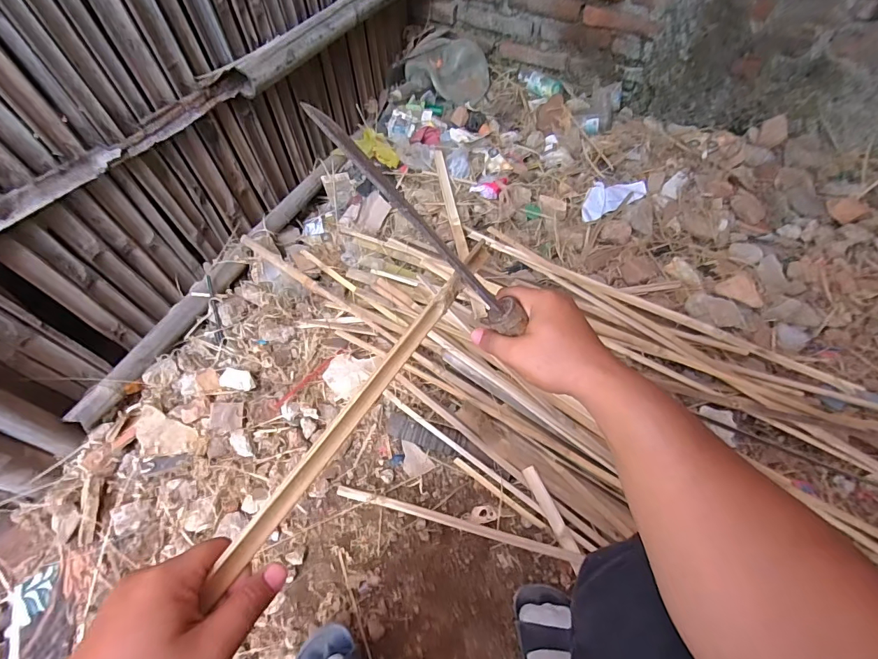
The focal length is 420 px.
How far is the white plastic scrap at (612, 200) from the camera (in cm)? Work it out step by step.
Edge pixels: (581, 214), (645, 183)
Actual size ≈ 18.0 cm
Apparent size = √((645 - 581)² + (214 - 183)²) = 71 px
Depth = focal length × actual size / apparent size = 420 × 18.0 / 71 = 106.5 cm
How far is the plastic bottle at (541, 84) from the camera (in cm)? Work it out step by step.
Edge pixels: (518, 73), (563, 93)
Actual size ≈ 15.0 cm
Apparent size = √((563 - 518)² + (93 - 73)²) = 49 px
Depth = focal length × actual size / apparent size = 420 × 15.0 / 49 = 128.6 cm
